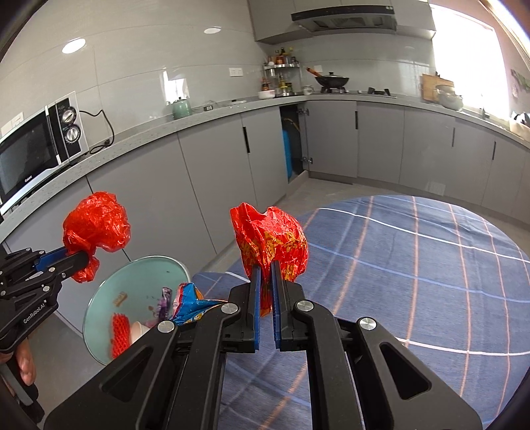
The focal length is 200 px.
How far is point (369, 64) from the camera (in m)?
1.364
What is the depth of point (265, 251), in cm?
11.3
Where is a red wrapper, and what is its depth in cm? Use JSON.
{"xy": [267, 236], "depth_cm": 11.7}
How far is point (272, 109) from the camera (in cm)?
116.9
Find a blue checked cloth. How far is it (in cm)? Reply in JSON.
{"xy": [424, 266], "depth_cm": 20.8}
